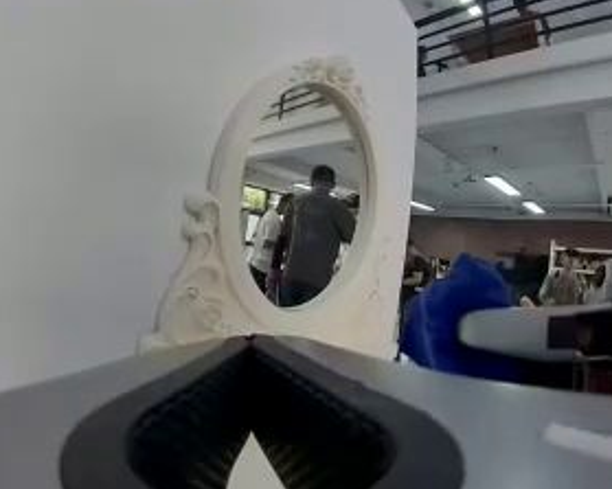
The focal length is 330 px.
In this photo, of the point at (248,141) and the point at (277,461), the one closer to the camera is the point at (277,461).
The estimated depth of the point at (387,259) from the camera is 3 feet.
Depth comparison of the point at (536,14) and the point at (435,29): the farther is the point at (435,29).
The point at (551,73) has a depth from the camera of 7 feet.
